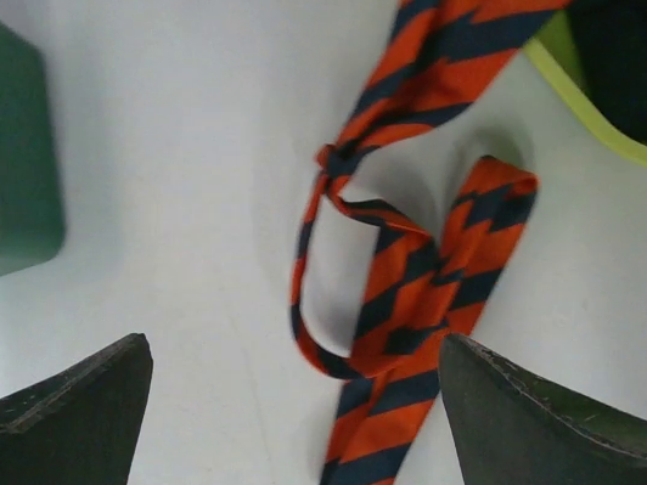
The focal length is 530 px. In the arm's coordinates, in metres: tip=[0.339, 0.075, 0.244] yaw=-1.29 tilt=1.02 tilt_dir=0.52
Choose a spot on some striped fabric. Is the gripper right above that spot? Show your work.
Striped fabric: at (462, 29)
Where the gripper would land: (412, 336)
Gap right in the picture ≈ 0.042 m
Gap up in the picture ≈ 0.171 m
Picture right, in the arm's axes = (cos(yaw), sin(yaw)) = (cos(-1.29), sin(-1.29)) = (0.277, -0.961)
Picture up, in the arm's axes = (-sin(yaw), cos(yaw)) = (0.961, 0.277)
Move = gap right × picture right + gap up × picture up = 0.042 × (0.277, -0.961) + 0.171 × (0.961, 0.277) = (0.176, 0.007) m
Goal = tip + move = (0.339, 0.075) + (0.176, 0.007) = (0.515, 0.082) m
Distance to move = √(0.176² + 0.007²) = 0.176 m
Lined up (within 0.02 m)? 0.176 ≥ 0.02, so no
